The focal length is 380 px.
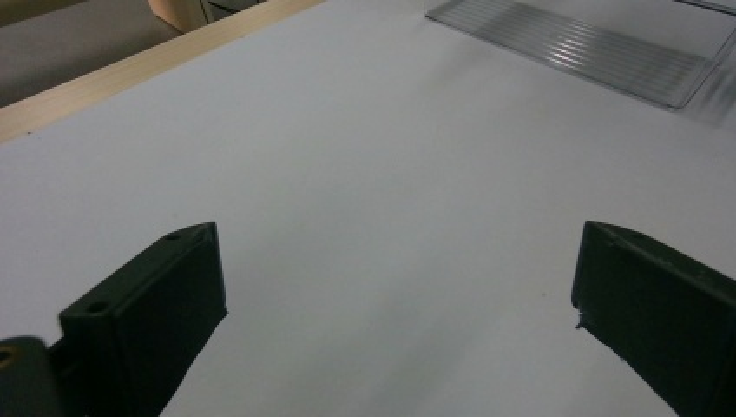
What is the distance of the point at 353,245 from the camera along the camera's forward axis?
22.3cm

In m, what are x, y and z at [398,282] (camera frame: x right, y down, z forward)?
(0.017, 0.041, 0.208)

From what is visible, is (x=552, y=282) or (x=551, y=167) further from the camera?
(x=551, y=167)

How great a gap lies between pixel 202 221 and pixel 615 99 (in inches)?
13.10

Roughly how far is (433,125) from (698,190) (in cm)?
18.2

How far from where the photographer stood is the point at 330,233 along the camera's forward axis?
0.23 m

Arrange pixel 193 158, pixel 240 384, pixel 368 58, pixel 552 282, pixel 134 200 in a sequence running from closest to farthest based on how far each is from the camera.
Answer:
pixel 240 384, pixel 552 282, pixel 134 200, pixel 193 158, pixel 368 58

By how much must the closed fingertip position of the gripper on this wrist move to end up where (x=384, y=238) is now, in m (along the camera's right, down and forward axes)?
(0.000, 0.011, 0.113)

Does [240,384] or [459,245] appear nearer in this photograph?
[240,384]

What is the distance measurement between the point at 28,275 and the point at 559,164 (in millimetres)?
337

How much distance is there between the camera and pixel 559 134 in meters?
0.28

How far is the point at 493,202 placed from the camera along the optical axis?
243 millimetres

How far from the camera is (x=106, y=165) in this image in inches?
10.40

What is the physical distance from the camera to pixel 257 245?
223 mm

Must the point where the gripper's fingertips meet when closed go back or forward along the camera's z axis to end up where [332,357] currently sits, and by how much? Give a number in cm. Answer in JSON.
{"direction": "forward", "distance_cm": 6.9}

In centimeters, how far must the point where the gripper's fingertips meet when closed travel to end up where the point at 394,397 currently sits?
9.8

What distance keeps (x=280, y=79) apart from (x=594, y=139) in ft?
0.85

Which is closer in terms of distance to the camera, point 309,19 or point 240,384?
point 240,384

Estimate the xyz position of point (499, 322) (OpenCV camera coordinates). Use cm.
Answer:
(6.7, 5.8, 19.4)

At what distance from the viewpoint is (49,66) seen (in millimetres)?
1519

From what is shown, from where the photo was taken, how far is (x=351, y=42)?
1.218 feet

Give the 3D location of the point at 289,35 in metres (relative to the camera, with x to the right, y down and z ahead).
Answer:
(-0.080, -0.175, 0.380)

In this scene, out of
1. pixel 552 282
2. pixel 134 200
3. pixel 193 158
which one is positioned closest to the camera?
pixel 552 282

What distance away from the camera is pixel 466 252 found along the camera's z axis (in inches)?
8.66

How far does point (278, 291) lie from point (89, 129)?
215 mm

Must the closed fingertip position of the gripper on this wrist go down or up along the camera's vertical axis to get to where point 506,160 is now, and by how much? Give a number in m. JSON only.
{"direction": "up", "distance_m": 0.042}

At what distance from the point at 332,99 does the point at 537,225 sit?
0.609ft
